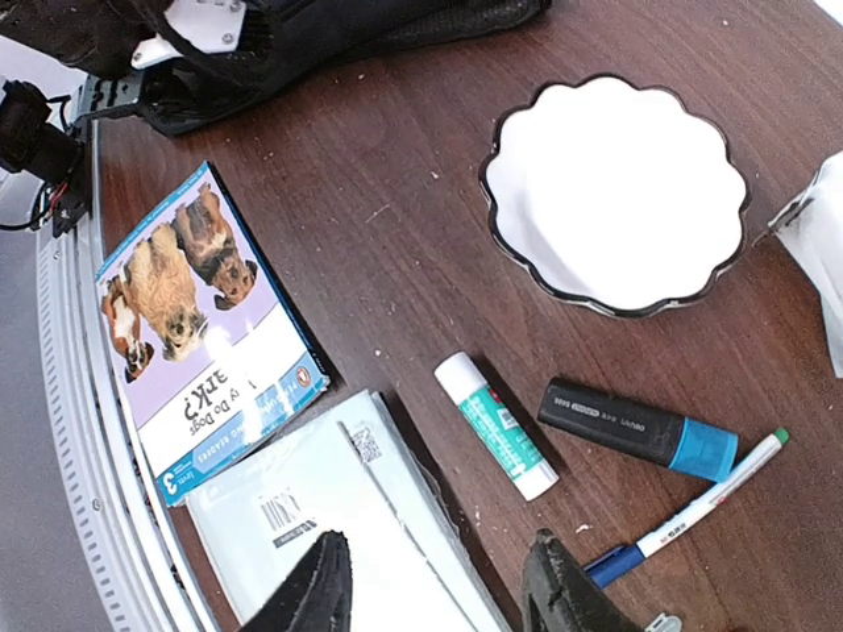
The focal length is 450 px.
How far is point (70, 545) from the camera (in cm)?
27.7
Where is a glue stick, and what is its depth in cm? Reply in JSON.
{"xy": [464, 382], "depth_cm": 21.8}
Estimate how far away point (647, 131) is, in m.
0.212
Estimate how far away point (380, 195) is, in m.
0.282
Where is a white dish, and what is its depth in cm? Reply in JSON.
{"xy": [619, 198], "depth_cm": 20.7}
